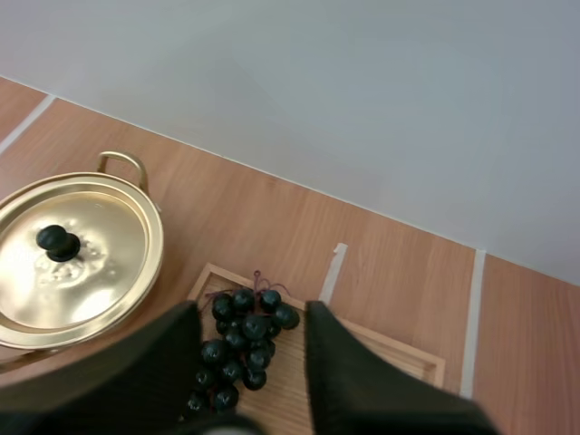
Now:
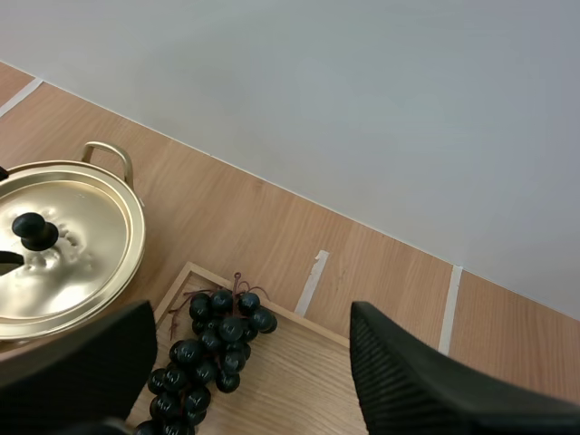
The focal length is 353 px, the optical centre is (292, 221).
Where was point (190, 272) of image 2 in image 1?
[210, 273]
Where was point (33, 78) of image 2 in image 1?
[46, 95]
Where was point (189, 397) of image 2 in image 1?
[218, 396]
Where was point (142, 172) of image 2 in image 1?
[157, 178]
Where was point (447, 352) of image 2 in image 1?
[476, 337]
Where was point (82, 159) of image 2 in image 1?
[98, 169]
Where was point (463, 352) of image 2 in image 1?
[493, 336]
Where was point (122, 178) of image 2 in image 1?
[137, 185]
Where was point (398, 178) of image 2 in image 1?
[412, 165]
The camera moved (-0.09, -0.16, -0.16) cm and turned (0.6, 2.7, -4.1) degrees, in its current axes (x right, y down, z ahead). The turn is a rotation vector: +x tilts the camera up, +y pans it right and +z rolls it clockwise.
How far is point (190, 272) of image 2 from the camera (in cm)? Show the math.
Same point in image 1: (210, 273)
Lens distortion: small
With the camera's turn undone = (210, 273) rotated by (-0.6, -2.7, 4.1) degrees = (188, 271)
Disparity in x = 188 - 190 = -2 px, too small to triangulate
Estimated depth ≈ 36.5 cm
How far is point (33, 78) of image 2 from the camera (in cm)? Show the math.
Same point in image 1: (46, 95)
Lens distortion: small
With the camera's turn undone = (46, 95) rotated by (-0.6, -2.7, 4.1) degrees = (31, 77)
Disparity in x = 31 - 33 = -2 px, too small to triangulate
Estimated depth ≈ 47.7 cm
